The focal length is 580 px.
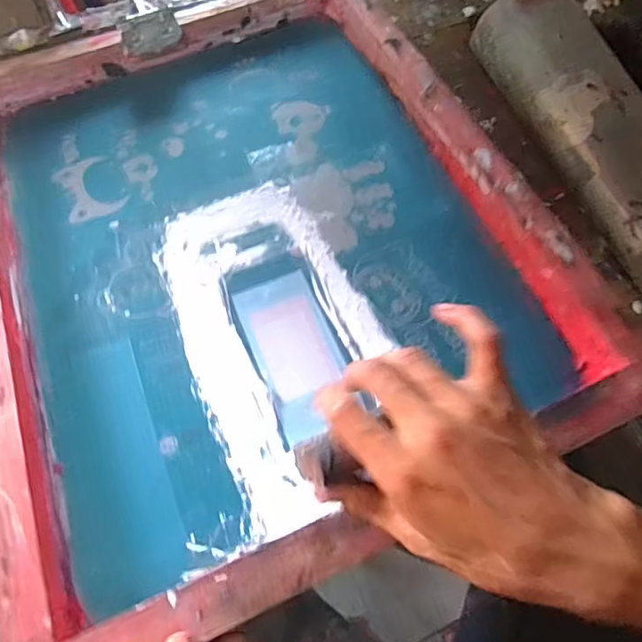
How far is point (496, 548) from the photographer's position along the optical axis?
0.280 metres

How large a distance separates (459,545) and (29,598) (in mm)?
243

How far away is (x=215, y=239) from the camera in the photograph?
0.499 meters

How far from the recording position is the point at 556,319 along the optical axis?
46.6 centimetres

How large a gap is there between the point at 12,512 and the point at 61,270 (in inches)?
7.88

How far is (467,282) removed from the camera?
477 mm

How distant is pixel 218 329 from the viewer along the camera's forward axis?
0.464 meters

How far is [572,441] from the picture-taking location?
39.5 centimetres

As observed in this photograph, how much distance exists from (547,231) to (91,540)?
398 millimetres

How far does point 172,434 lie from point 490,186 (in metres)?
0.323

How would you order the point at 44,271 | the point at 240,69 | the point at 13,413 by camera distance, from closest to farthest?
the point at 13,413
the point at 44,271
the point at 240,69

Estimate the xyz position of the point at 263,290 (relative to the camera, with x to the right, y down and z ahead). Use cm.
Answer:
(-4.9, -2.8, 48.1)

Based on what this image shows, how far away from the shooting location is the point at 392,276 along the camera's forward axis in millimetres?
486

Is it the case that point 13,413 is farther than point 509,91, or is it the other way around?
point 509,91

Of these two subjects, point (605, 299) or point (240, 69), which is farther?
point (240, 69)

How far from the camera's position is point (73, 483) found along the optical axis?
0.413 meters

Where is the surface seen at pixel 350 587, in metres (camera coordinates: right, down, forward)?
(0.030, 0.281, 0.674)

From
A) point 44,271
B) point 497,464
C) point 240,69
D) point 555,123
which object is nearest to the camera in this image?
point 497,464

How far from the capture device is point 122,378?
17.63 inches

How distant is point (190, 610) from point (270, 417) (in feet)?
0.429

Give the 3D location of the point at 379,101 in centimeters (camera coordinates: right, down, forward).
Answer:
(5.9, -22.6, 56.2)

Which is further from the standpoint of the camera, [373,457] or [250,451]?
[250,451]

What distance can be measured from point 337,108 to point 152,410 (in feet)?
1.104
